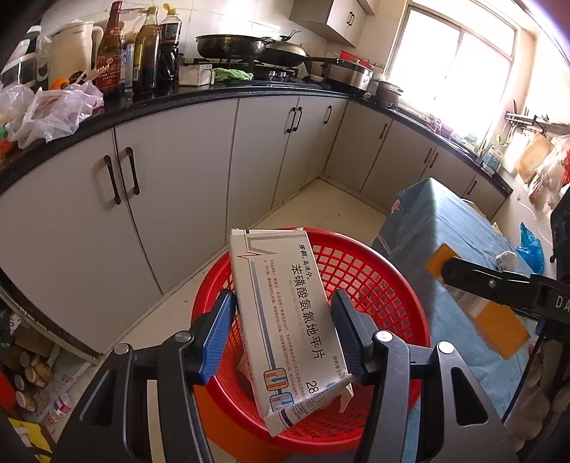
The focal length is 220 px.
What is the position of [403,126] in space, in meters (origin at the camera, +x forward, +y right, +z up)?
(1.230, 0.843, 0.780)

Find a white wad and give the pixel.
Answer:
[506,258]

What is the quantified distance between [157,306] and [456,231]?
1024mm

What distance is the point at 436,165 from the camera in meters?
1.225

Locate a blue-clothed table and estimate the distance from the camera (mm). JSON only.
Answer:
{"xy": [460, 228], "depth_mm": 355}

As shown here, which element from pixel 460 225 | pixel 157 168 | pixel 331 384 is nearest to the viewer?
pixel 331 384

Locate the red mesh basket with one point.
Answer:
(374, 274)

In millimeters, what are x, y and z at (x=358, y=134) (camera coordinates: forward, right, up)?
(1446, 560, 769)

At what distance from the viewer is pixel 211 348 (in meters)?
0.076

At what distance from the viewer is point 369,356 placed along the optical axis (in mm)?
70

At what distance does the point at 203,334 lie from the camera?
0.079 meters

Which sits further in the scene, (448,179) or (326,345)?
(448,179)

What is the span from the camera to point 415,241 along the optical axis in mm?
365

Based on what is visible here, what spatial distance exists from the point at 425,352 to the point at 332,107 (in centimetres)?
143.6

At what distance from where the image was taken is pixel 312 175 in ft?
5.201

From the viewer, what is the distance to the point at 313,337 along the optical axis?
4.17 inches

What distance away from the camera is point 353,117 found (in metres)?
1.389

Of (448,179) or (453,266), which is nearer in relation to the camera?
(453,266)

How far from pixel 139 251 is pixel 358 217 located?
1.409m

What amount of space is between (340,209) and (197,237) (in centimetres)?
107.8

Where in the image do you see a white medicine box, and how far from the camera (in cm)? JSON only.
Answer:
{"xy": [290, 317], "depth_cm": 11.0}
